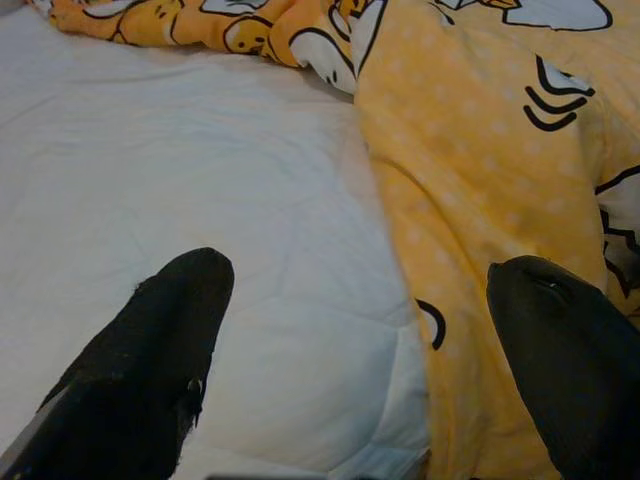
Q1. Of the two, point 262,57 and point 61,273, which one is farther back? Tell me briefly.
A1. That would be point 262,57.

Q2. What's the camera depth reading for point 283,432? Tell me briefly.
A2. It's roughly 10.5 inches from the lens.

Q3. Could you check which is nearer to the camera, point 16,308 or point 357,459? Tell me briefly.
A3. That would be point 357,459.

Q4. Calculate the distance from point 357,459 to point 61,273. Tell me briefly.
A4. Straight line: 11.6 inches.

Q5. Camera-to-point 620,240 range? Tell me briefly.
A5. About 12.6 inches.

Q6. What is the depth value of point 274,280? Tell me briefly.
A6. Somewhere near 12.6 inches.

